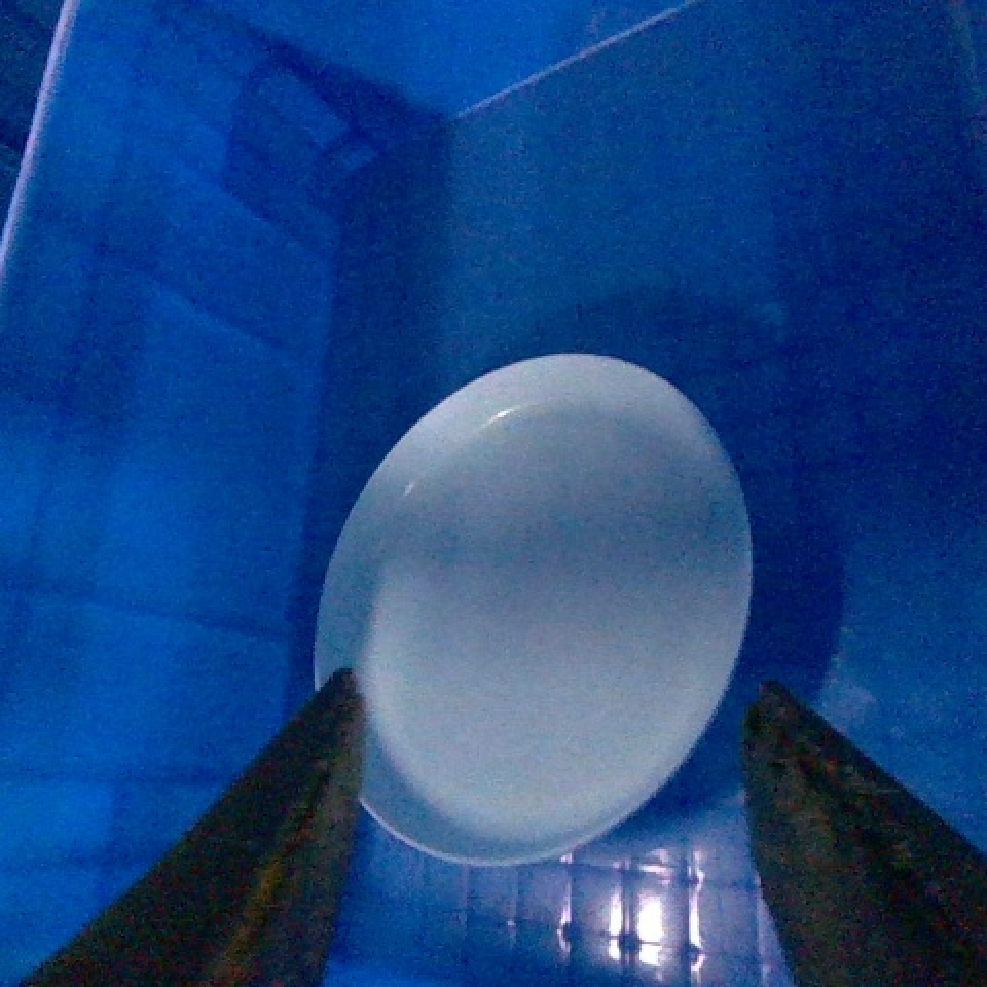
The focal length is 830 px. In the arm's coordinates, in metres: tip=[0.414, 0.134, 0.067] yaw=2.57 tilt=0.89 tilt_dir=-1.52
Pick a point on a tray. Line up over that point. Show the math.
Tray: at (533, 605)
Spot straight below the gripper: (867, 668)
Gap right in the image ≈ -0.118 m
Gap up in the image ≈ 0.021 m
Image right, in the arm's axes = (cos(yaw), sin(yaw)) = (cos(2.57), sin(2.57)) = (-0.841, 0.541)
Image up, in the arm's axes = (-sin(yaw), cos(yaw)) = (-0.541, -0.841)
Move = gap right * image right + gap up * image up = -0.118 * (-0.841, 0.541) + 0.021 * (-0.541, -0.841) = (0.088, -0.081) m
New position = tip + move = (0.414, 0.134) + (0.088, -0.081) = (0.502, 0.053) m
Distance to move = sqrt(0.088^2 + (-0.081)^2) = 0.120 m
Lined up to begin with (within 0.02 m)? 0.120 >= 0.02, so no
